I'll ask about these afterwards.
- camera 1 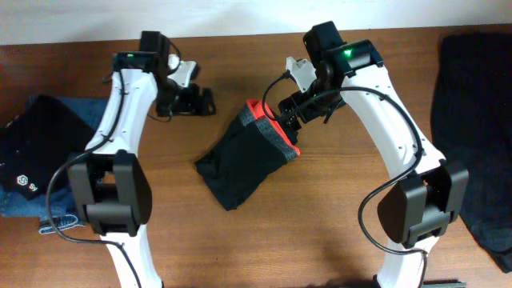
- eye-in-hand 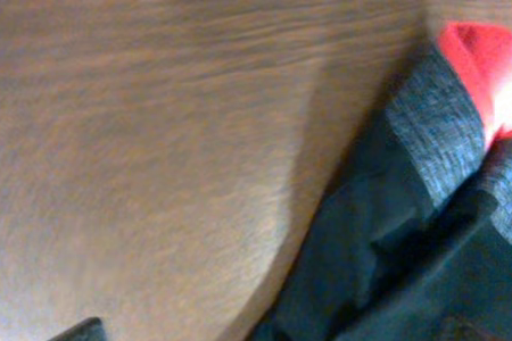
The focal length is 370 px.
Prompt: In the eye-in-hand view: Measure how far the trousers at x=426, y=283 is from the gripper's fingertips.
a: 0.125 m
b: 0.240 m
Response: a: 0.125 m

